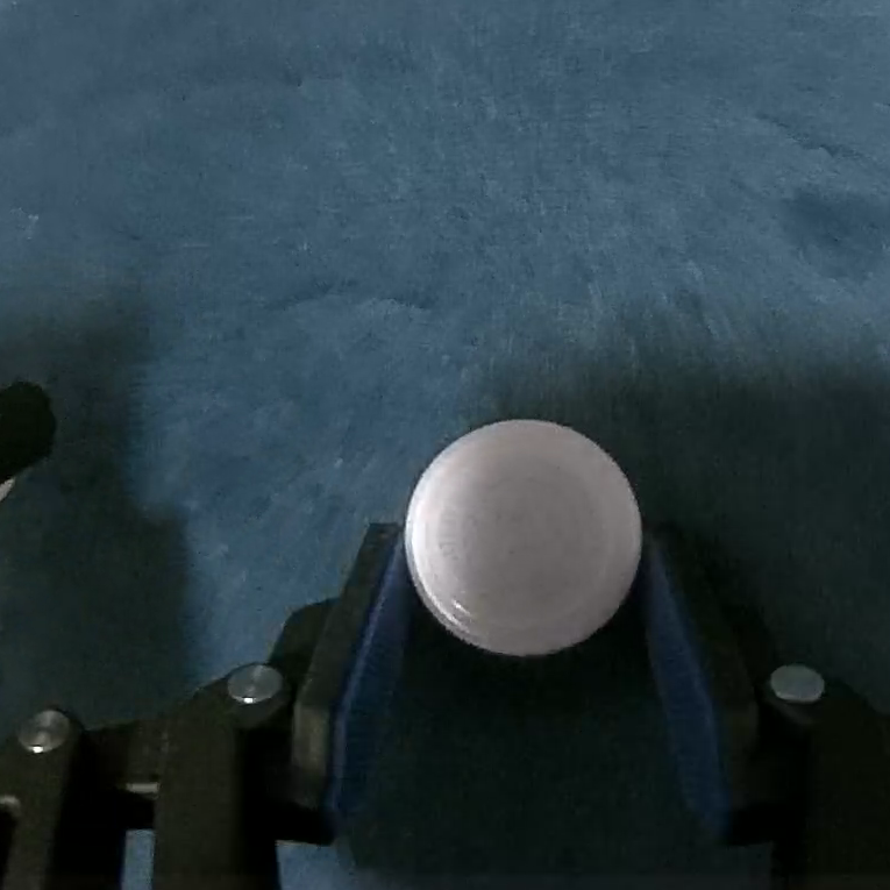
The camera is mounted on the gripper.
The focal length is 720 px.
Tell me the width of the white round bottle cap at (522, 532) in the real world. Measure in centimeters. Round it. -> Around 4 cm, I'd say.
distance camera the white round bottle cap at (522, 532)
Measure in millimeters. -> Roughly 113 mm.
